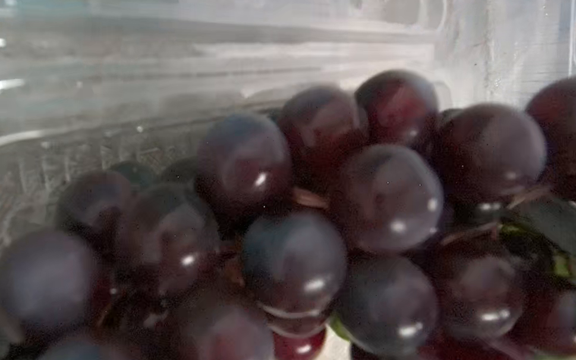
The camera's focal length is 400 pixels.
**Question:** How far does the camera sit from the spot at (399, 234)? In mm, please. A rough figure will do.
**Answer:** approx. 93 millimeters

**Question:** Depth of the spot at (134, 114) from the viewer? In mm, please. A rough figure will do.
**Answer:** approx. 118 millimeters

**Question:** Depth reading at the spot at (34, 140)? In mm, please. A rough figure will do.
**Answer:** approx. 95 millimeters

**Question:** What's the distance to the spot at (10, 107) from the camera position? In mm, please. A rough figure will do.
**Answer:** approx. 90 millimeters

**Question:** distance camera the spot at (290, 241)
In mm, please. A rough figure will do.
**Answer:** approx. 88 millimeters

